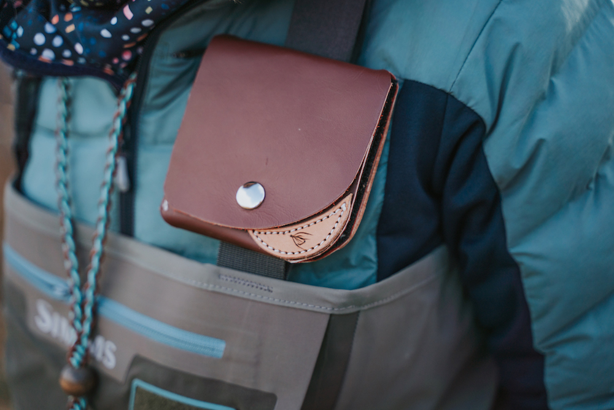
The leather fly wallet at (277, 148) — depth in centimeters? Roughly is fine. Answer in a sentence. -> The picture puts the leather fly wallet at (277, 148) at a depth of 25 centimeters.
Give me the depth of the wooden cord bead at (77, 380). (Unit: centimeters) Roughly is fine. Answer in a sentence. -> From where the picture was taken, the wooden cord bead at (77, 380) is about 29 centimeters away.
How far is the wooden cord bead at (77, 380) located from the point at (135, 266) in centimeters? Roughly is fine. Answer in a sentence. -> Measured in 3D, the distance from the wooden cord bead at (77, 380) to the point at (135, 266) is 7 centimeters.
